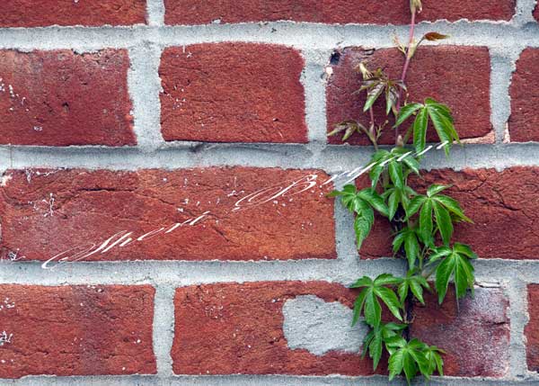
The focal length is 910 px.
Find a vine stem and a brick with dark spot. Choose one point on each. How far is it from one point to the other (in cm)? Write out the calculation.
Vine stem: at (406, 65), depth ≈ 57.7 cm
Brick with dark spot: at (266, 349), depth ≈ 59.6 cm
Offset in the image plane ≈ 20.3 cm
Depth offset = 59.6 − 57.7 = 1.9 cm
Straight-line distance = √(offset in the image plane² + depth offset²) = √(20.3² + 1.9²) = 20.4 cm
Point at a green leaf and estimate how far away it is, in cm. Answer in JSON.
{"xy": [455, 271], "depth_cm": 57.5}
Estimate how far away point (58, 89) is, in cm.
58.3
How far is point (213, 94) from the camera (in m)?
0.583
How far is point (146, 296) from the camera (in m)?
0.592
